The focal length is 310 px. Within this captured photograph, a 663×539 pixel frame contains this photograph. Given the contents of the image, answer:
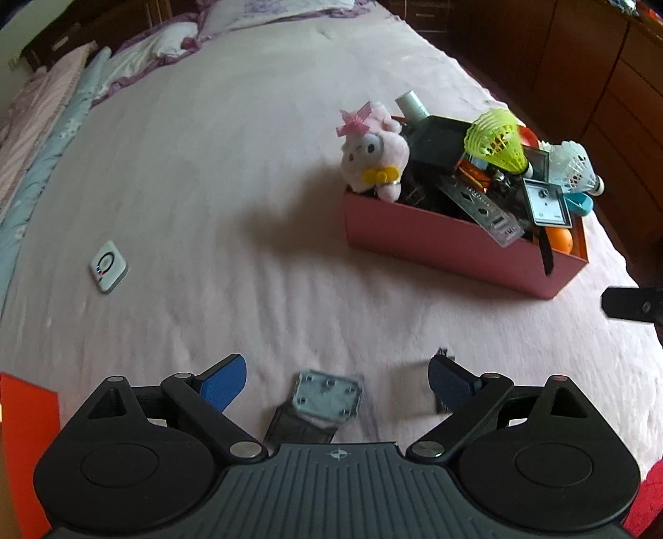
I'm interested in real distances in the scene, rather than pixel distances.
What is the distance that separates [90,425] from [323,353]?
0.284 m

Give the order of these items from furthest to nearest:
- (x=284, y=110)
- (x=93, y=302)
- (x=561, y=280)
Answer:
(x=284, y=110), (x=93, y=302), (x=561, y=280)

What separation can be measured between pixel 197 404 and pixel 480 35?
6.843 ft

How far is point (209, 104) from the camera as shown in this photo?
0.609m

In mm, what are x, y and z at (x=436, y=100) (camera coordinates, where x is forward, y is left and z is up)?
(546, -206, 384)

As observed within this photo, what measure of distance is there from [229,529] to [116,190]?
2.271ft

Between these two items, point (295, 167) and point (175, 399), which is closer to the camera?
point (175, 399)

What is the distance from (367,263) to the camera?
378 mm

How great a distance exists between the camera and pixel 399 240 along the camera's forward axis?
0.347 m

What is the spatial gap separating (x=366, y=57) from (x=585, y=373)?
841mm

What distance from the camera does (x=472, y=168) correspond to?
0.977ft

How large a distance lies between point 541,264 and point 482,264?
2.81 inches

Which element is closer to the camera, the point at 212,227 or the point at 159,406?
the point at 159,406

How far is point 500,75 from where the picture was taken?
4.188 ft

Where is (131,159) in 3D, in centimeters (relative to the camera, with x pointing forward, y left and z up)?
(55.4, 47.8, 28.7)

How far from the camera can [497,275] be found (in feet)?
1.105

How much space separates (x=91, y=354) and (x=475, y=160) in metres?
0.577

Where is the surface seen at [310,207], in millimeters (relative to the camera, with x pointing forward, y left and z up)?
(426, 40, 107)

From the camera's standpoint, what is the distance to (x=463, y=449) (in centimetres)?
6.1

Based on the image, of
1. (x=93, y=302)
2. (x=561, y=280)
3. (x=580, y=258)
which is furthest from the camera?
(x=93, y=302)

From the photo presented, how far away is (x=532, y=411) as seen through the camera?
6.7cm

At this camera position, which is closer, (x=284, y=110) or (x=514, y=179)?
(x=514, y=179)

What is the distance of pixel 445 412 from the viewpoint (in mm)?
292
